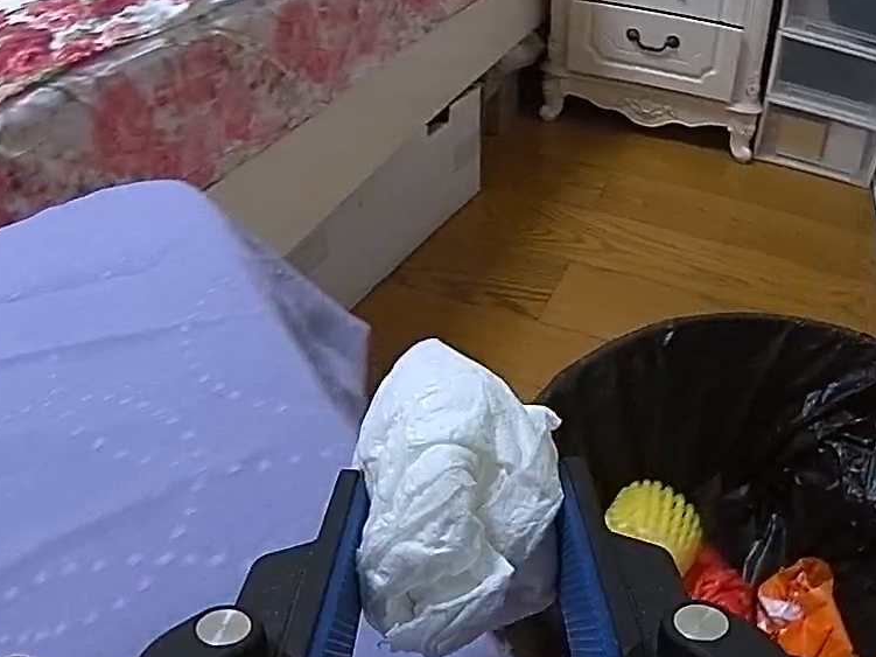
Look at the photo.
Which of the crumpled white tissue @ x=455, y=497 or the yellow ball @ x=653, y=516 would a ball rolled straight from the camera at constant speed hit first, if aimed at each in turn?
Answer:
the crumpled white tissue
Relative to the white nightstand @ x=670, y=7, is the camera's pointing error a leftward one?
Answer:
yes
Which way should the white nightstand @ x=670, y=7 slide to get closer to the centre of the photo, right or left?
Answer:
left
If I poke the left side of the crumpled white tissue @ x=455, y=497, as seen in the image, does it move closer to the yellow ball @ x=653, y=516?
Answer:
yes
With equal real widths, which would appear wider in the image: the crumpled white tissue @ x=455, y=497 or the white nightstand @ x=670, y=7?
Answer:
the crumpled white tissue
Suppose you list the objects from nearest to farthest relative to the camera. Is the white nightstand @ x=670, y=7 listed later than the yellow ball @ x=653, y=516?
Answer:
yes
